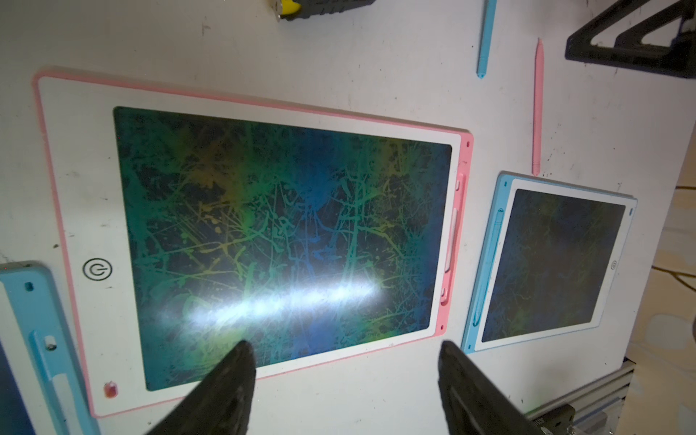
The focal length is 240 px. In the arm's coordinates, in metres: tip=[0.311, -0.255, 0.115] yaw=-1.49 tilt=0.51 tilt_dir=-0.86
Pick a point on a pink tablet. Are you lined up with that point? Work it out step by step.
Pink tablet: at (60, 169)
Where the gripper would land: (293, 265)
Error right in the picture ≈ -0.118 m
Error up in the picture ≈ 0.068 m
Picture right, in the arm's axes = (cos(yaw), sin(yaw)) = (cos(-1.49), sin(-1.49)) = (0.081, -0.997)
Picture up, in the arm's axes = (-sin(yaw), cos(yaw)) = (0.997, 0.081)
Move = error right × picture right + error up × picture up = -0.118 × (0.081, -0.997) + 0.068 × (0.997, 0.081) = (0.058, 0.123) m
Goal = tip + move = (0.311, -0.255) + (0.058, 0.123) = (0.369, -0.132) m
Distance to move = √(0.058² + 0.123²) = 0.136 m
Lined up (within 0.02 m)? 0.136 ≥ 0.02, so no
